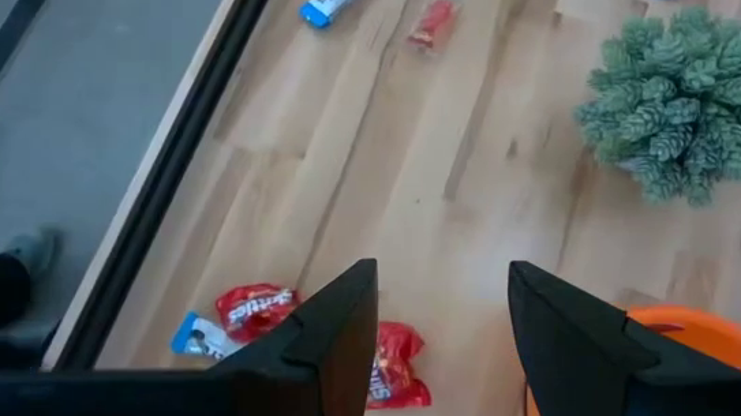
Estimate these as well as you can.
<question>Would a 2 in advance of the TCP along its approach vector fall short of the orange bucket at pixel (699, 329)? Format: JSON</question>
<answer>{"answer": true}</answer>
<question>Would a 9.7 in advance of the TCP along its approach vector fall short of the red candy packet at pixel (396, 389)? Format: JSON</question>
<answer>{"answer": false}</answer>
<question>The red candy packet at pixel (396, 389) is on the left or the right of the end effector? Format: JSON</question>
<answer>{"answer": "left"}</answer>
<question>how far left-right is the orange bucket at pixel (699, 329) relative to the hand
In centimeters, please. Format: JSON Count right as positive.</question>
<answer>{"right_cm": 17.0}</answer>
